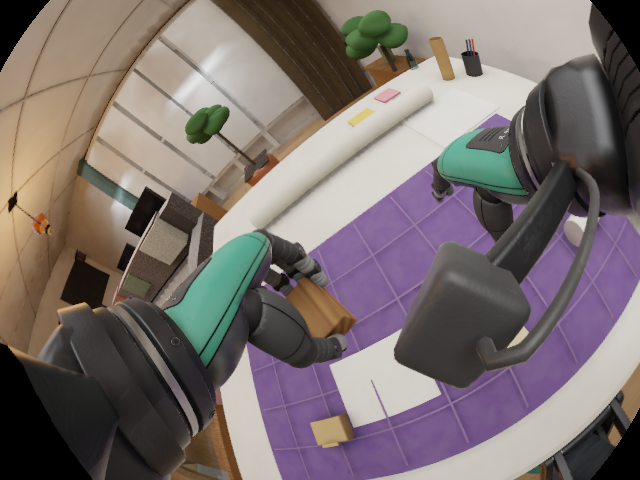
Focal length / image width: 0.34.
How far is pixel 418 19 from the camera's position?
0.86 m

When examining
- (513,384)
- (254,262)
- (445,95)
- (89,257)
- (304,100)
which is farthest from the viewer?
(89,257)

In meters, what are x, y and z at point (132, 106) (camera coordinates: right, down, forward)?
(-2.428, -1.729, 1.683)

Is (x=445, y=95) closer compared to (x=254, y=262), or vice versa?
(x=254, y=262)

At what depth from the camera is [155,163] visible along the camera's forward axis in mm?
2373

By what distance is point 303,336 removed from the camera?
105 millimetres

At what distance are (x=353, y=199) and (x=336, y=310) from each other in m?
0.60

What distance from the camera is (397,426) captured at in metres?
0.33

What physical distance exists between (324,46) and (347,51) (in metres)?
1.28

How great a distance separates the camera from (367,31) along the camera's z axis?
91.6 centimetres

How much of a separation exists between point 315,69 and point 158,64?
2005 mm

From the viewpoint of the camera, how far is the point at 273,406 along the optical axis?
1.692 ft

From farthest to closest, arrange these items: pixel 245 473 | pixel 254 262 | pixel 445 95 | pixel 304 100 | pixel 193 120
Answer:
pixel 304 100
pixel 193 120
pixel 445 95
pixel 245 473
pixel 254 262

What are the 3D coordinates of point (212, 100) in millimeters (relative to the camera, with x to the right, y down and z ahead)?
(-1360, -1765, 2128)

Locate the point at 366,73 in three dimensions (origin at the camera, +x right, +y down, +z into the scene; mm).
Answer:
(651, -2333, 2382)

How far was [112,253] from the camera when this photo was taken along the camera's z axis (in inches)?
125.81

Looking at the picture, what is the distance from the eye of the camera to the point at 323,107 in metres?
2.57

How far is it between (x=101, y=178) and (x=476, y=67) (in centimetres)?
429.3

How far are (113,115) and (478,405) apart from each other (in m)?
3.90

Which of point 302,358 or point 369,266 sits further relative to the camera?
point 369,266

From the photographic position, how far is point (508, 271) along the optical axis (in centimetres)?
3.6

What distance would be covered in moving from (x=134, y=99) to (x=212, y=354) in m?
3.36

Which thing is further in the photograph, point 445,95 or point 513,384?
point 445,95
